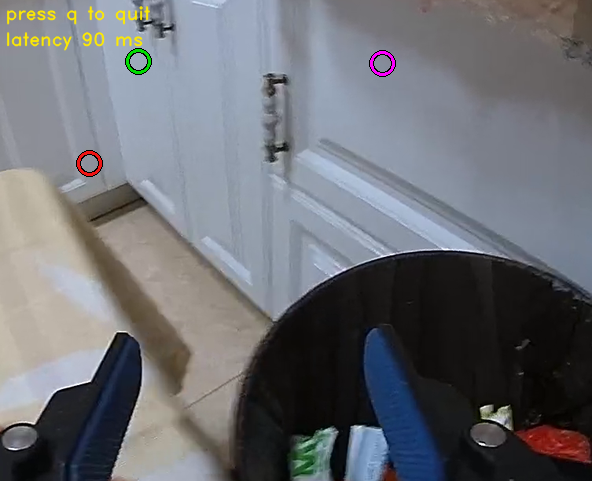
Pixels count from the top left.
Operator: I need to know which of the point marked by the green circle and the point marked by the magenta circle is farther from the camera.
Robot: The point marked by the green circle.
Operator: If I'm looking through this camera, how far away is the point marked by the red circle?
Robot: 110.3 centimeters.
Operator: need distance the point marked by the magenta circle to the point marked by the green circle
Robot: 58.0 centimeters.
